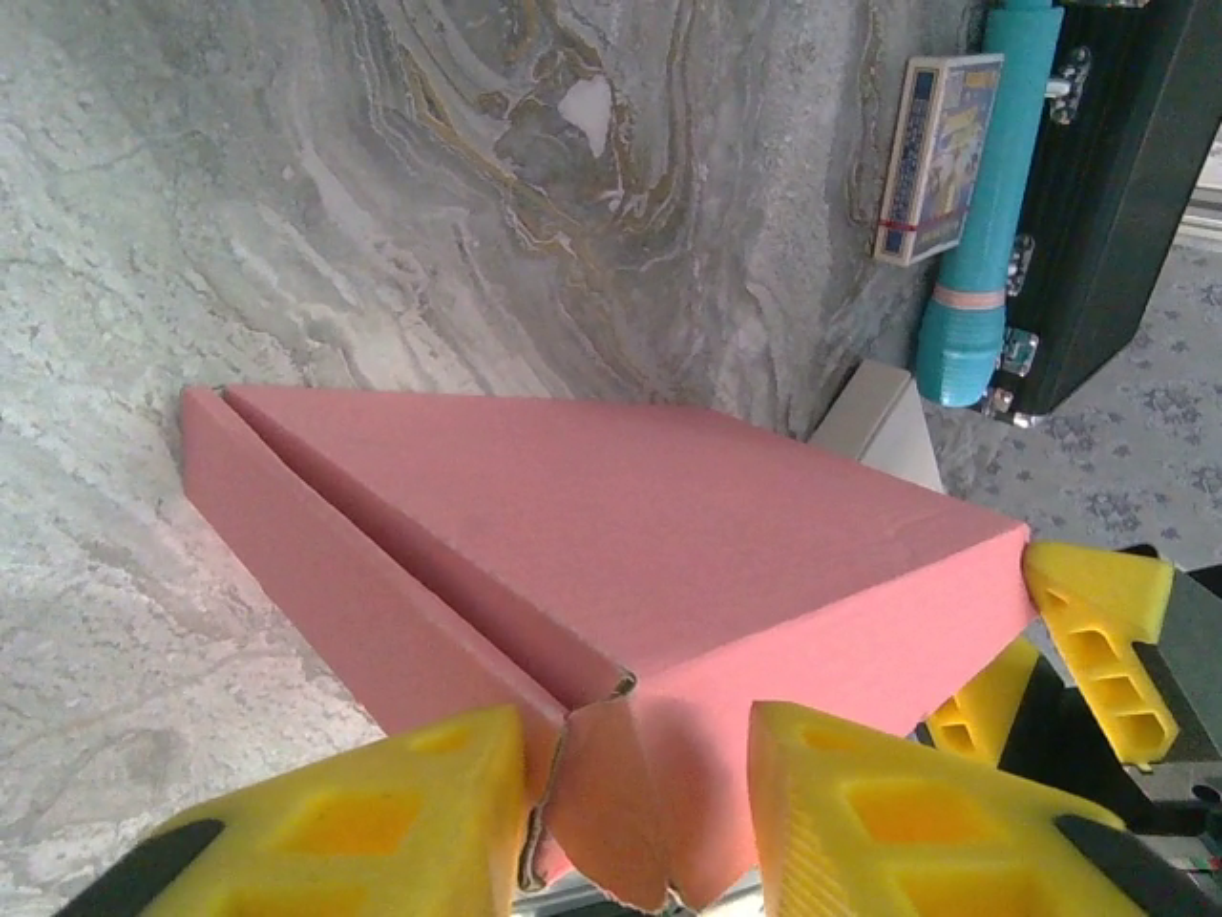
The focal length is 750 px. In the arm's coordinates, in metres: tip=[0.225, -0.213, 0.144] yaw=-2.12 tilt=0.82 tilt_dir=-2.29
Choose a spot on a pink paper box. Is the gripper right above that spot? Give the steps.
Pink paper box: at (625, 572)
Going straight down, the gripper lands at: (583, 704)
Offset right in the image ≈ 0.023 m
Offset up in the image ≈ 0.001 m
Image right, in the arm's axes = (cos(yaw), sin(yaw)) = (cos(-2.12), sin(-2.12)) = (-0.522, -0.853)
Image up, in the arm's axes = (-sin(yaw), cos(yaw)) = (0.853, -0.522)
Move = offset right × image right + offset up × image up = 0.023 × (-0.522, -0.853) + 0.001 × (0.853, -0.522) = (-0.011, -0.020) m
Goal = tip + move = (0.225, -0.213) + (-0.011, -0.020) = (0.214, -0.233) m
Distance to move = √((-0.011)² + (-0.020)²) = 0.023 m
Lined up (within 0.02 m)? 0.023 ≥ 0.02, so no
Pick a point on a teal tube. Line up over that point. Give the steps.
Teal tube: at (961, 339)
Going straight down, the gripper lands at: (583, 704)
Offset right in the image ≈ 0.361 m
Offset up in the image ≈ -0.088 m, ignoring height (the point only appears above the landing spot because of the viewpoint)
Image right, in the arm's axes = (cos(yaw), sin(yaw)) = (cos(-2.12), sin(-2.12)) = (-0.522, -0.853)
Image up, in the arm's axes = (-sin(yaw), cos(yaw)) = (0.853, -0.522)
Move = offset right × image right + offset up × image up = 0.361 × (-0.522, -0.853) + (-0.088) × (0.853, -0.522) = (-0.264, -0.262) m
Goal = tip + move = (0.225, -0.213) + (-0.264, -0.262) = (-0.039, -0.475) m
Distance to move = √((-0.264)² + (-0.262)²) = 0.372 m
Lined up already (within 0.02 m)? 0.372 ≥ 0.02, so no
